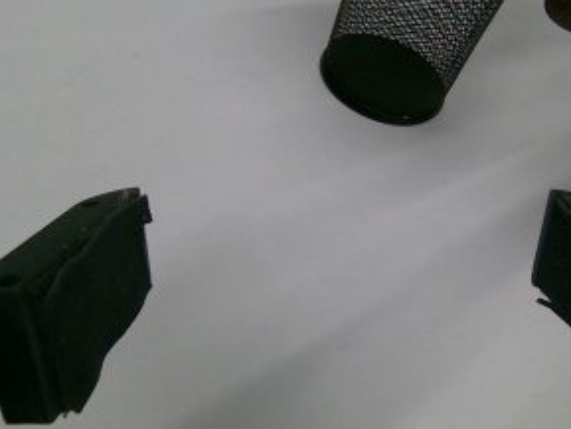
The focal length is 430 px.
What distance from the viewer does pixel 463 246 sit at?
207 millimetres

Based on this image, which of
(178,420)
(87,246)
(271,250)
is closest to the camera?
(87,246)

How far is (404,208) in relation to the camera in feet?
0.702

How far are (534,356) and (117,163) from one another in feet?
0.667

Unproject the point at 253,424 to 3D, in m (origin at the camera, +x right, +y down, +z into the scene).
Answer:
(-0.010, 0.071, 0.146)

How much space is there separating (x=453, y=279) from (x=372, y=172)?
2.68 inches

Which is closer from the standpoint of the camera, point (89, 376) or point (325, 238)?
point (89, 376)

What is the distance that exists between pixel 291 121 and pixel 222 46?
0.233 feet

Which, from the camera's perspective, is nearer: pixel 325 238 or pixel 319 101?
pixel 325 238

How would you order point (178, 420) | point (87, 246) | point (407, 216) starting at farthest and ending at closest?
point (407, 216)
point (178, 420)
point (87, 246)

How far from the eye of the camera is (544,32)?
0.362m

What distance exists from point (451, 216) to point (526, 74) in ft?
0.578

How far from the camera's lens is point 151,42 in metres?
0.250

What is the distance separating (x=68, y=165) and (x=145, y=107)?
1.93 inches

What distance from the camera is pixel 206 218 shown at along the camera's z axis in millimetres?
189

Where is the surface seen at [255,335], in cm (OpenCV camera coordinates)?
(-1.1, 4.6, 16.4)

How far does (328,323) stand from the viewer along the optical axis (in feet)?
0.564

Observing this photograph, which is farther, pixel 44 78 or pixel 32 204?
pixel 44 78

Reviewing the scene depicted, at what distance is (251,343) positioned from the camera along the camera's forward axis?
16.2cm

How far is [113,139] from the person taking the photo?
8.05 inches

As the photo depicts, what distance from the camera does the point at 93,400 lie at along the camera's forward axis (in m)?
0.142

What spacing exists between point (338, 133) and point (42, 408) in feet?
0.647

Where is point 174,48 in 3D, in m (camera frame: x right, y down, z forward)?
(-0.064, -0.096, 0.252)
